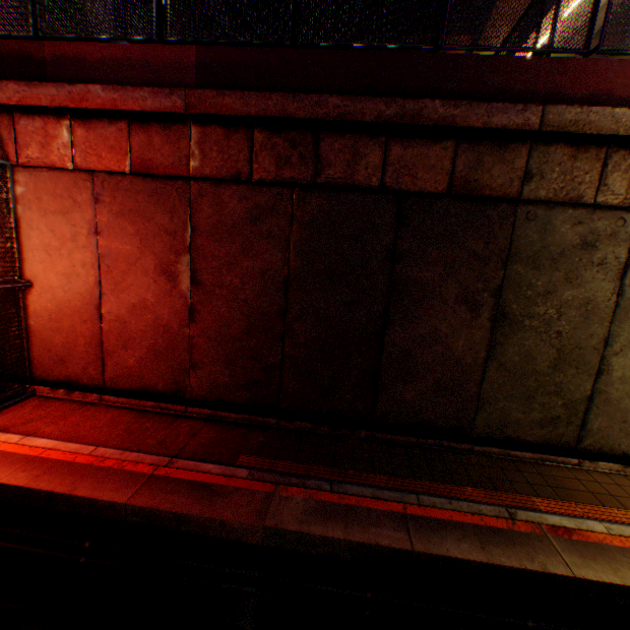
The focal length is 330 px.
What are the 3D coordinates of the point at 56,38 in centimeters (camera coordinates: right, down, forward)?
(-497, -531, 633)

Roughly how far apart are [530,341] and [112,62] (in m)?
9.55

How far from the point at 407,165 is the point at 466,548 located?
599 centimetres

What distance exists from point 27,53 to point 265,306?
22.0 feet

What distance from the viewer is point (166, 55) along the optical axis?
612 cm

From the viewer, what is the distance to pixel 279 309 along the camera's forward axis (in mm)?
6576

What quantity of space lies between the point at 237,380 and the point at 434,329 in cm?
421

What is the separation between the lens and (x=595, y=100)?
5.48m

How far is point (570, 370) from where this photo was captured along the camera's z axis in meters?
6.16

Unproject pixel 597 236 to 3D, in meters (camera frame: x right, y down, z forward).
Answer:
(4.97, -1.38, 5.70)

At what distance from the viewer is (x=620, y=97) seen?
543 cm

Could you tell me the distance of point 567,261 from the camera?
5.83 meters

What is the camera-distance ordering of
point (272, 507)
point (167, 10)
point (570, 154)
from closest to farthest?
point (272, 507) < point (570, 154) < point (167, 10)

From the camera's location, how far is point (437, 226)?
5954 millimetres

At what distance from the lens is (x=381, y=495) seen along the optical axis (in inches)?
202

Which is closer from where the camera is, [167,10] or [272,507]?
[272,507]

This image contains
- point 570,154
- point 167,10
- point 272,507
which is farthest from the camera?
point 167,10

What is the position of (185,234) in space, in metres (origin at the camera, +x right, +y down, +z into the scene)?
(-2.59, -1.61, 6.52)

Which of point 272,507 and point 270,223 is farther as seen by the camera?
point 270,223

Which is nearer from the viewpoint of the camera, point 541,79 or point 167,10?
point 541,79

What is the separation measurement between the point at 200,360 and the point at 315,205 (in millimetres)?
3999

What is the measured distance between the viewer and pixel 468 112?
5.40 meters

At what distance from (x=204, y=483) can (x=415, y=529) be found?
10.5 ft
